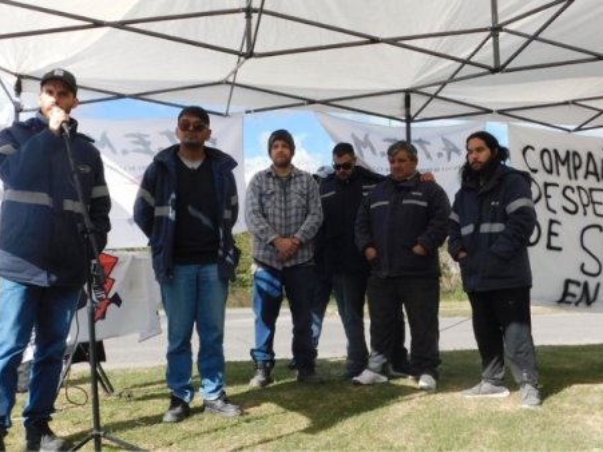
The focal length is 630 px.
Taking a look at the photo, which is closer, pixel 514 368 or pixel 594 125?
pixel 514 368

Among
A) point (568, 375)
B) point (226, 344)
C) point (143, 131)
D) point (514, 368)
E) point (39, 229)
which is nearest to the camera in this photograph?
point (39, 229)

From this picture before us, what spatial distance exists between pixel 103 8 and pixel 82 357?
2.67m

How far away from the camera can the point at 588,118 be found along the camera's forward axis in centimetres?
719

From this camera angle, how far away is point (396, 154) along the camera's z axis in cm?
479

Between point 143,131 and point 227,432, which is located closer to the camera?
point 227,432

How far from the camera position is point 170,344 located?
3958 millimetres

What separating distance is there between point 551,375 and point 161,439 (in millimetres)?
3247

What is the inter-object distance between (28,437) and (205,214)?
1.55 m

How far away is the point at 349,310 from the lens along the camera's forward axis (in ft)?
16.8

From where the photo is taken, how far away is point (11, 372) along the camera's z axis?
10.5 ft

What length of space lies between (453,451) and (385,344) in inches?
66.0

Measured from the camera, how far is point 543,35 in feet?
17.2

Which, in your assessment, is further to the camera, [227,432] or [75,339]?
[75,339]

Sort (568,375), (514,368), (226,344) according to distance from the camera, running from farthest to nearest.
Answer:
(226,344) → (568,375) → (514,368)

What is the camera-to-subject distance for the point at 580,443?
323 centimetres

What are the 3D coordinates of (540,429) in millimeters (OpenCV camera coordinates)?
(1350, 1150, 3487)

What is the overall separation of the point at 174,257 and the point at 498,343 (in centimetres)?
232

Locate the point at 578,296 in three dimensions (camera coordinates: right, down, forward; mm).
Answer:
(3064, 777, 6822)

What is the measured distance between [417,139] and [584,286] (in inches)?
97.5

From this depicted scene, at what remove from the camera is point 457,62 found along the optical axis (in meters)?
5.60

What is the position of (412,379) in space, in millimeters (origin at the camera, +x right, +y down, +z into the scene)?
(874, 1204, 4914)

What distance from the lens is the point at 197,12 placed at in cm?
458
